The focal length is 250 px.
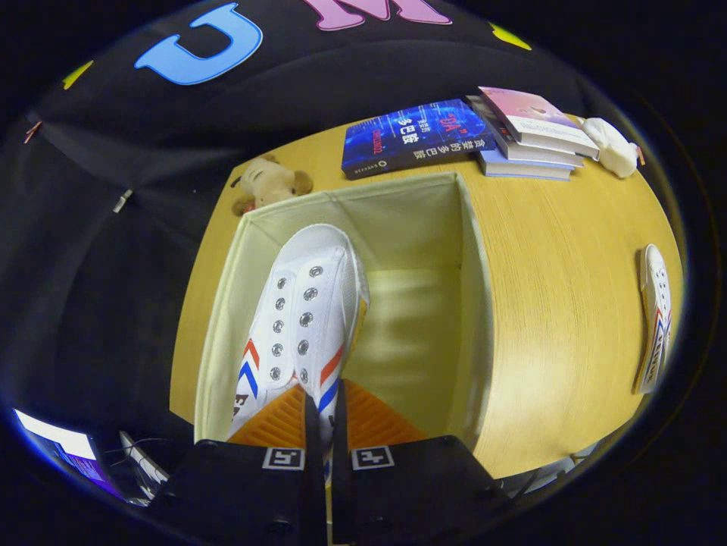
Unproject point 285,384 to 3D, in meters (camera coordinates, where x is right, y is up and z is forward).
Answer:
(-0.044, -0.074, 0.126)

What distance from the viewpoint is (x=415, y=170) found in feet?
1.303

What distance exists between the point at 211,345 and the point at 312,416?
10.6 centimetres

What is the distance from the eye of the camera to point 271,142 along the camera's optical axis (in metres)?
0.638

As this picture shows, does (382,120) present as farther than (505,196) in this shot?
Yes

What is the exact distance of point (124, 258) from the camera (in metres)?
0.579

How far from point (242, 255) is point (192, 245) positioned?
0.896 meters

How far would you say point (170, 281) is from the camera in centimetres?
74.8

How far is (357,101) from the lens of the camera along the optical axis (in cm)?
51.2

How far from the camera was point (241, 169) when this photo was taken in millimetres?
677

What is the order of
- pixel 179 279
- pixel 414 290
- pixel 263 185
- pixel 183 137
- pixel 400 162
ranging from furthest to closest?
pixel 179 279 → pixel 183 137 → pixel 263 185 → pixel 400 162 → pixel 414 290

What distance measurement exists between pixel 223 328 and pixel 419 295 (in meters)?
0.228

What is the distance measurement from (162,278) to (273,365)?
91.8 centimetres

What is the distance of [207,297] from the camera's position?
0.470m

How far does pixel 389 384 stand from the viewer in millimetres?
270

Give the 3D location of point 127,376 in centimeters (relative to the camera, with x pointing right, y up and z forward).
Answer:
(-84.6, -43.6, 51.3)

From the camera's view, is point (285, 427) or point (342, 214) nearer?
point (285, 427)
